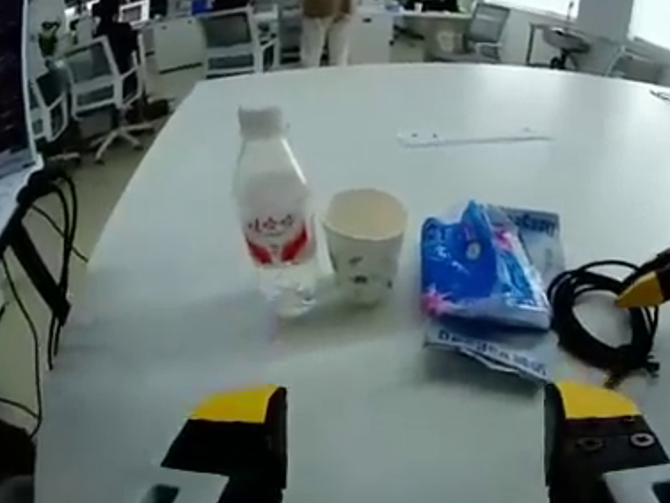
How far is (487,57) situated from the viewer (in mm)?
2556

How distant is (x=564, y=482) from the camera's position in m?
0.061

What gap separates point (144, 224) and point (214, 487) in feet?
1.416

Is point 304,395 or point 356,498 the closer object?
point 356,498

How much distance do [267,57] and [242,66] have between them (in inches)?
8.90

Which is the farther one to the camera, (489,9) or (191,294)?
(489,9)

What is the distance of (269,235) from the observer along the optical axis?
0.836 ft

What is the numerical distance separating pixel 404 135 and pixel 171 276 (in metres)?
0.417

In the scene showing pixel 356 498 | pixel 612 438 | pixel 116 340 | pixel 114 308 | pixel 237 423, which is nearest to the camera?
pixel 612 438

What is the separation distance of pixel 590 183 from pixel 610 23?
2.845m

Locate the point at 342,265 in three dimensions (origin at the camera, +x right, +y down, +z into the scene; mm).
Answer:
(5, 11, 294)

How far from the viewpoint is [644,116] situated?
0.737 meters

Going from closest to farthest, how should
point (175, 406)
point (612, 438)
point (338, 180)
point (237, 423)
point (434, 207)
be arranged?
1. point (612, 438)
2. point (237, 423)
3. point (175, 406)
4. point (434, 207)
5. point (338, 180)

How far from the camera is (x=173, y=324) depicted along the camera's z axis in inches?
12.30

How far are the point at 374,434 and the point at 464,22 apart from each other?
3.667m

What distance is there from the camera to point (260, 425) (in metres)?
0.093

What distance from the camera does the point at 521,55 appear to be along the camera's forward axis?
2952 millimetres

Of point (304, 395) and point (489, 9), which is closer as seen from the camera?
point (304, 395)

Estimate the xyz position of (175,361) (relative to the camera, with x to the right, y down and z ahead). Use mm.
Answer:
(-135, 90, 281)

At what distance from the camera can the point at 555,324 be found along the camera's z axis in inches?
10.49

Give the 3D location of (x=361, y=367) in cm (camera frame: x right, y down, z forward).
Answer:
(1.7, 8.6, 27.1)

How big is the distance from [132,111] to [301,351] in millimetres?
3154

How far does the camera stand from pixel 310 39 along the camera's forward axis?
232.6 cm
